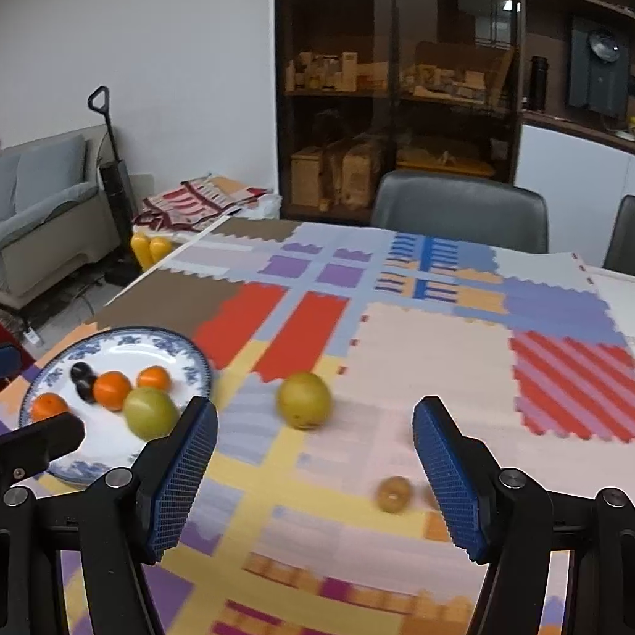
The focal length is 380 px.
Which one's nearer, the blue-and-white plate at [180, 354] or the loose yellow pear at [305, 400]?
Pretty sure it's the loose yellow pear.
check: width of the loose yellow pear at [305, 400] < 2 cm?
no
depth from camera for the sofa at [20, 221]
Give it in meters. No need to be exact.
1.35 m, roughly.
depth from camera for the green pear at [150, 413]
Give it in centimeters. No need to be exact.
28 cm.
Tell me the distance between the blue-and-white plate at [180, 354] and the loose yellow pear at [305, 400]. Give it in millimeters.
~165 mm
